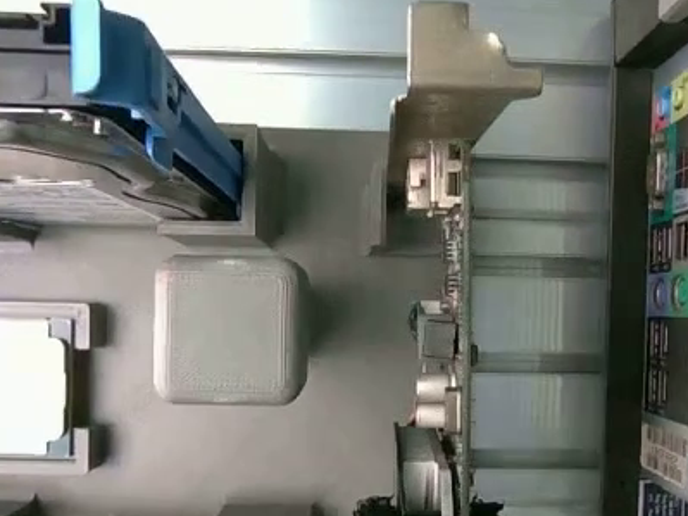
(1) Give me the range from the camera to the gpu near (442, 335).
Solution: The camera sees the gpu near (442, 335) at a depth of 147 mm.
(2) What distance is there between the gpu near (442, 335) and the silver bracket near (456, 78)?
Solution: Going straight from the gpu near (442, 335) to the silver bracket near (456, 78) covers 56 mm.
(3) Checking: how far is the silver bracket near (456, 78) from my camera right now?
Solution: In this image, the depth of the silver bracket near (456, 78) is roughly 117 mm.
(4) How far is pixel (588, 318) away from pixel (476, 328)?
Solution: As the crow flies, pixel (588, 318) to pixel (476, 328) is 46 mm.
